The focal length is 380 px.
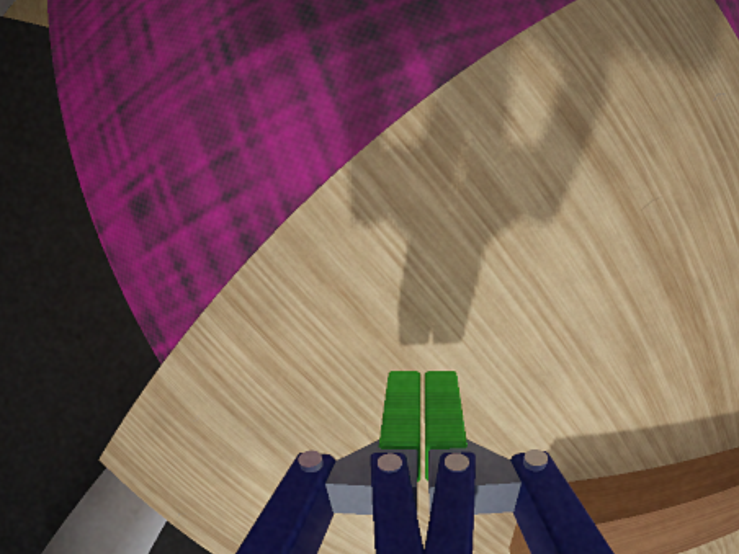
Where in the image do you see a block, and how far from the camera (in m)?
(664, 507), 0.090 m

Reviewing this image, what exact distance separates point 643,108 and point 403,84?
0.069 m

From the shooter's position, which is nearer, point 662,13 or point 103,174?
point 662,13

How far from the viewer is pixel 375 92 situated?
0.299ft

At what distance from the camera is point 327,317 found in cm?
10.8

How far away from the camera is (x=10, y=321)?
0.300m

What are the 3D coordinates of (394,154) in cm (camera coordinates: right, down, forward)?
(0.6, -3.2, 9.4)

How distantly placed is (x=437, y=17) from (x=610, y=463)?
0.164 meters

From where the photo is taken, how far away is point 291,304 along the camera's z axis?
0.108 meters

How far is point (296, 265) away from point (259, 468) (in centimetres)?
8.2

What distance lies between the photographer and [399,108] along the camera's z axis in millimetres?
91

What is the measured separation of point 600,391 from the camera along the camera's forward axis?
0.105m

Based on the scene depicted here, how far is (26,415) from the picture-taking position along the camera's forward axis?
0.914 feet

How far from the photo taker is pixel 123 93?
97 mm

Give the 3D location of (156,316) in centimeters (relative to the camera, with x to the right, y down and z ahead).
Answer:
(-7.4, 1.2, 11.6)

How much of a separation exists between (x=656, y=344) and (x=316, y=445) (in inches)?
4.81
